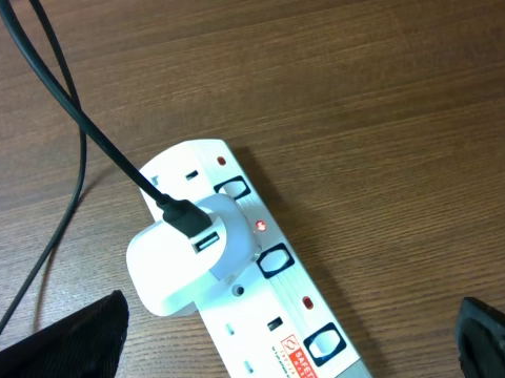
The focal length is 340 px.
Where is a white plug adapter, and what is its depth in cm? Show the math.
Position in the image: (182, 268)
Endpoints: (137, 290), (248, 221)
Span in the image = √((248 - 137)² + (290 - 221)²) = 131 px
Real span ≈ 6.7 cm
Depth = focal length × real span / span in the image = 340 × 6.7 / 131 = 17.4 cm
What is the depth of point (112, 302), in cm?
8.7
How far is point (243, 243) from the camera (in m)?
0.180
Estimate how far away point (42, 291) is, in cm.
23.8
